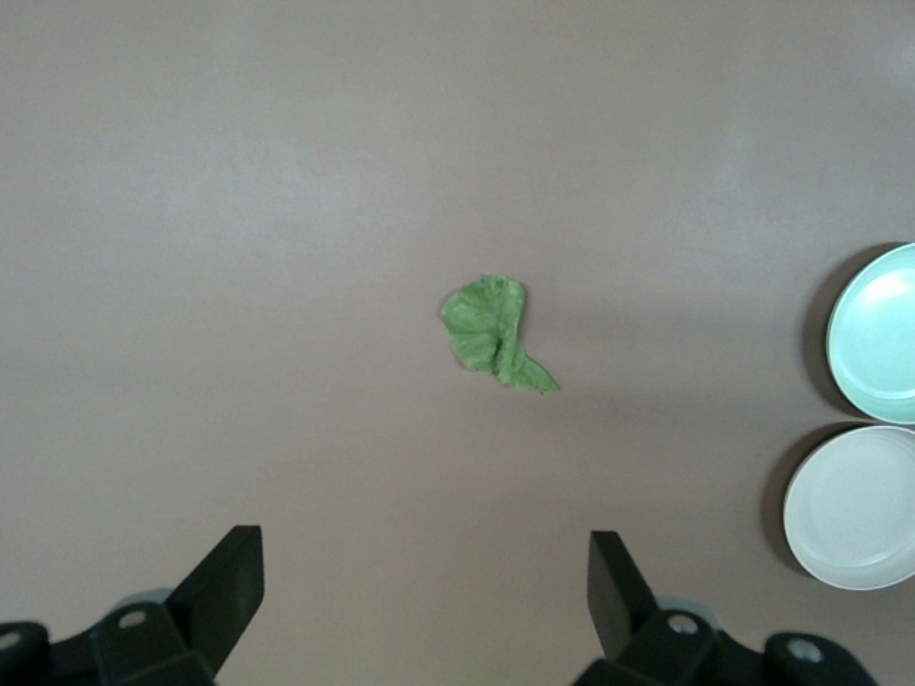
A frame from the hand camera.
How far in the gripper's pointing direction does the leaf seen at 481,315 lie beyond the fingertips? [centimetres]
43.2 centimetres
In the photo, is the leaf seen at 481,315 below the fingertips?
no
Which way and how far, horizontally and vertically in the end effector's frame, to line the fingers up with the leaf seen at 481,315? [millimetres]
right 30 millimetres; up 61 millimetres
